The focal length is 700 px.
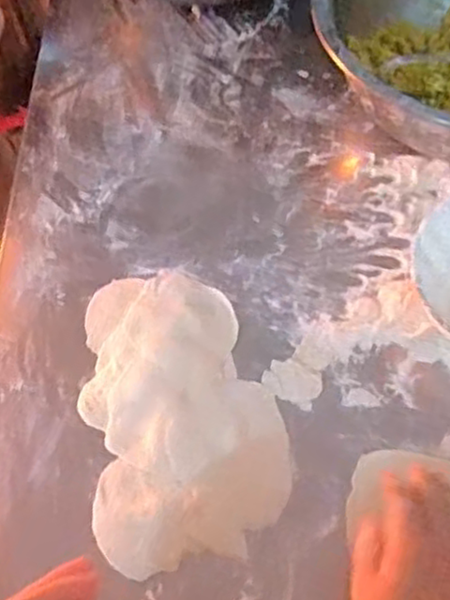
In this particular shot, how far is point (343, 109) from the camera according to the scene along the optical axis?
79.4 centimetres

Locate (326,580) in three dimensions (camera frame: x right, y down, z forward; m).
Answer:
(0.077, 0.212, 0.517)

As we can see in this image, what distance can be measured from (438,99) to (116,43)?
1.362 feet

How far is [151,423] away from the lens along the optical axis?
0.580 m

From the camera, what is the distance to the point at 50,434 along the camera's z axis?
597mm

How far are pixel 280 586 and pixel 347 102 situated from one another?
0.528m

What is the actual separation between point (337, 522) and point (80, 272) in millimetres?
343

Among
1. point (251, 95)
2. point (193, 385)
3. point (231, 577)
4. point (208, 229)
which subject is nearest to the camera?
point (231, 577)

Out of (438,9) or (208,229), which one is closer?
(208,229)

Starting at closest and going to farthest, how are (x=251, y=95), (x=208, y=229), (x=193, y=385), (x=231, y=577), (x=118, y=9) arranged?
1. (x=231, y=577)
2. (x=193, y=385)
3. (x=208, y=229)
4. (x=251, y=95)
5. (x=118, y=9)

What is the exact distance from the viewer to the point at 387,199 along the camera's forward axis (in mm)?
721

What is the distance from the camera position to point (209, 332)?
2.071 feet

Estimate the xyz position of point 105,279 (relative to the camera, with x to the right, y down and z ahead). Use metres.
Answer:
(-0.118, -0.019, 0.683)

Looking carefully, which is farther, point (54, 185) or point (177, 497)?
point (54, 185)

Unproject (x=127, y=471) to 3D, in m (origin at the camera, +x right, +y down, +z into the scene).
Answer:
(-0.081, 0.142, 0.566)

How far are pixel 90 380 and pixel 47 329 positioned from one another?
73 millimetres

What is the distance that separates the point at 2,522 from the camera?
559 mm

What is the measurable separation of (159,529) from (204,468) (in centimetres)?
6.0

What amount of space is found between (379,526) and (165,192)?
0.416 meters

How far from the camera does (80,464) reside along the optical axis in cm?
57.8

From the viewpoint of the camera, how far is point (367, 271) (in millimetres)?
672

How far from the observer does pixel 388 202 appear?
2.356ft
